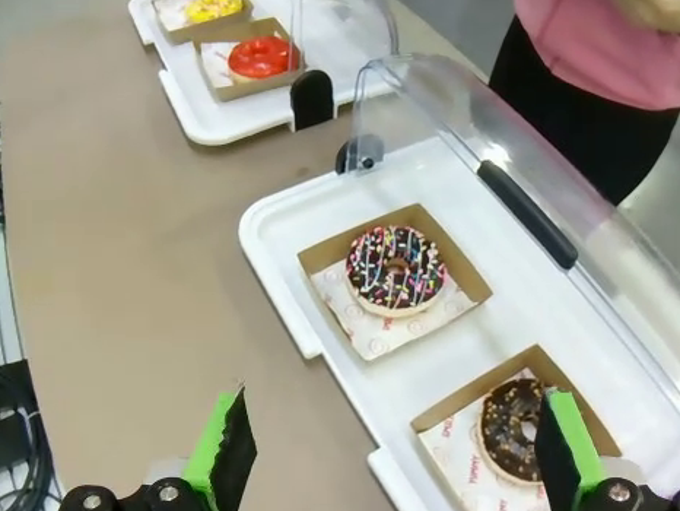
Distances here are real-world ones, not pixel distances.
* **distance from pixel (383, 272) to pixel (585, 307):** 0.219 m
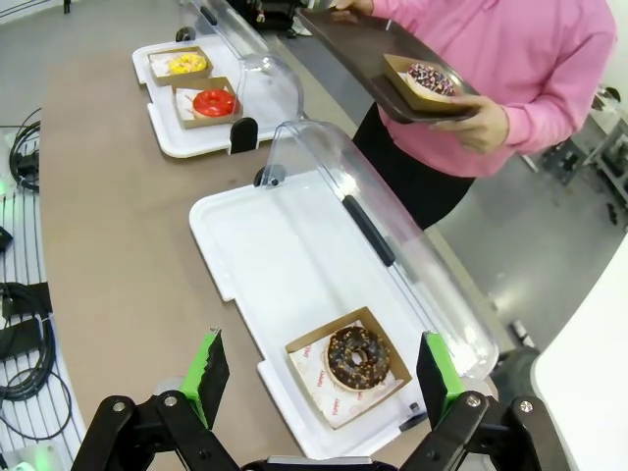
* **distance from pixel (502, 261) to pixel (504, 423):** 2.270 m
